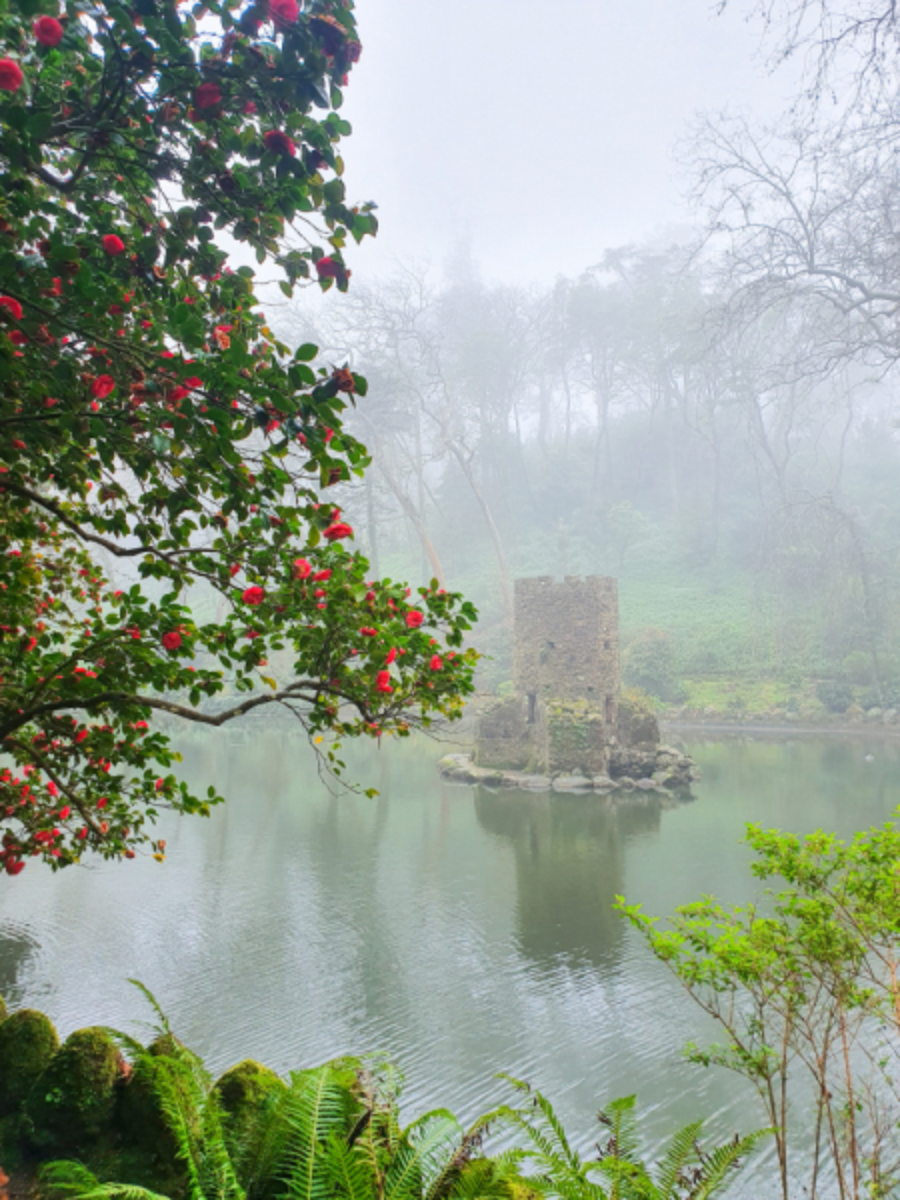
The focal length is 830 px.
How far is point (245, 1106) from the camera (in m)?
2.754
